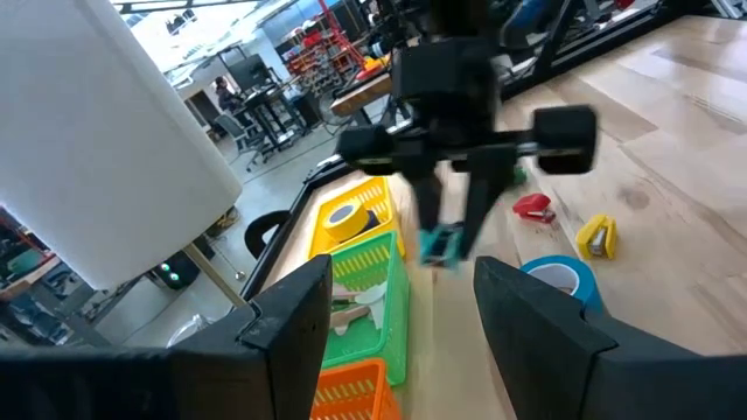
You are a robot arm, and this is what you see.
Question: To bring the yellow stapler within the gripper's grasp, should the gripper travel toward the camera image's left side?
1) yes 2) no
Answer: 2)

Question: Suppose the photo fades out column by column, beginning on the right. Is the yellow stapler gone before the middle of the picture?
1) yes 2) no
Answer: 1)

